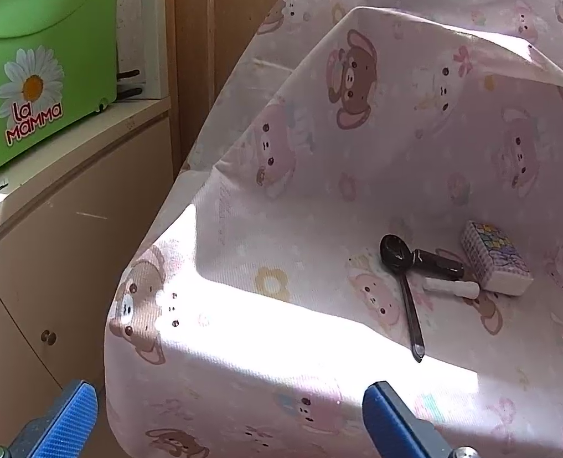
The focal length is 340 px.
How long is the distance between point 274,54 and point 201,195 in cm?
21.3

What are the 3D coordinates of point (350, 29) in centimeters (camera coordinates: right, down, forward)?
(7.3, -19.6, 28.6)

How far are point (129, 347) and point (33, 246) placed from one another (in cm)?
24.1

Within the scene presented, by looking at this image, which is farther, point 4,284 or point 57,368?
point 57,368

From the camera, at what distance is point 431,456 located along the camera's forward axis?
0.209 feet

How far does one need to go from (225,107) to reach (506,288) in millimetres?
335

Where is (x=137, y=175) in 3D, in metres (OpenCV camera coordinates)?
(-0.237, -0.097, 0.532)

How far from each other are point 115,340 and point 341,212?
21.9 centimetres

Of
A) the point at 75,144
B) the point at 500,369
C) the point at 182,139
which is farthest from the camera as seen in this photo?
the point at 182,139

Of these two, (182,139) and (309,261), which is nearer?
(309,261)

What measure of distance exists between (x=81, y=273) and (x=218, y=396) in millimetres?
344

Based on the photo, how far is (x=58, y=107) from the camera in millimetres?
375

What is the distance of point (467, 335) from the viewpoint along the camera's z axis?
0.719ft

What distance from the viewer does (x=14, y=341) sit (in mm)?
300

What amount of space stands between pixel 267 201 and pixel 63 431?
244 mm

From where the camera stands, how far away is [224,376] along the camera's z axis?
0.180 metres

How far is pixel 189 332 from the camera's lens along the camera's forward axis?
19.3 centimetres

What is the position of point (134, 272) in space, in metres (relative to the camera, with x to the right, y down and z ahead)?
(-0.097, 0.027, 0.210)

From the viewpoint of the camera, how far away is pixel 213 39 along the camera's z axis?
646mm

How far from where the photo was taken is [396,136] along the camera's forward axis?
30.0 cm

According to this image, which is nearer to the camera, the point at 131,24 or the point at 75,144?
the point at 75,144

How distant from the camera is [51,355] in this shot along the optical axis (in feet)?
1.226

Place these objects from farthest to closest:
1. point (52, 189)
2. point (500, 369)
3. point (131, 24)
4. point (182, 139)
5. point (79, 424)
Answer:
point (182, 139) > point (131, 24) > point (52, 189) > point (500, 369) > point (79, 424)
